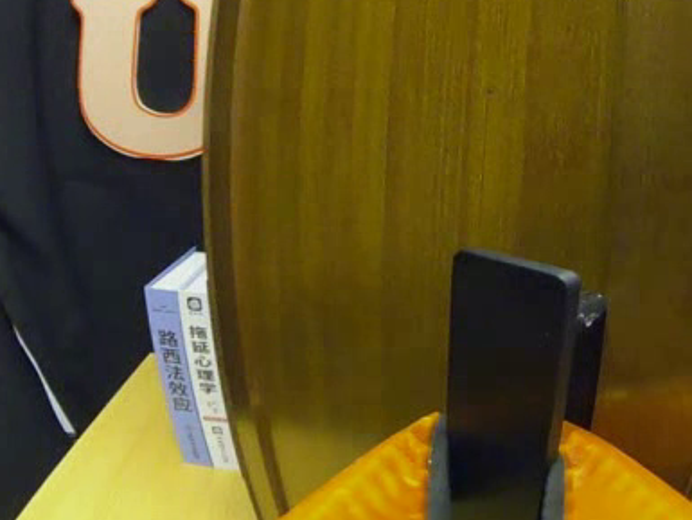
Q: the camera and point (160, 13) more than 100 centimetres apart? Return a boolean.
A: false
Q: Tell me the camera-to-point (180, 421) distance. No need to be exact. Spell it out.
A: sixty-four centimetres
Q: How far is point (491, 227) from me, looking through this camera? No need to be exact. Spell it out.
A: sixteen centimetres
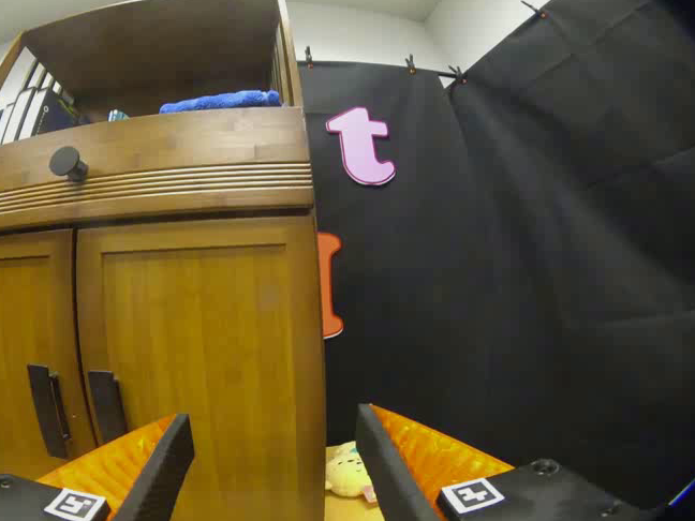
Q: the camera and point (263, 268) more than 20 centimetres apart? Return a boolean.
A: true
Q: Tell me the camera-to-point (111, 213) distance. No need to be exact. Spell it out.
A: thirty centimetres
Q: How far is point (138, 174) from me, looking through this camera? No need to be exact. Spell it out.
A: thirty-two centimetres
